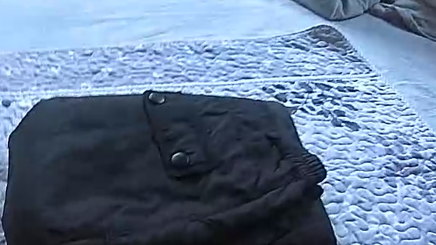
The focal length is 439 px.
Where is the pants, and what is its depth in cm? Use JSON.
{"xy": [161, 193], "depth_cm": 45.2}
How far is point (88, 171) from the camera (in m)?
0.468
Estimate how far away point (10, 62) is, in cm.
76.1
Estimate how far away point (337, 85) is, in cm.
80.0
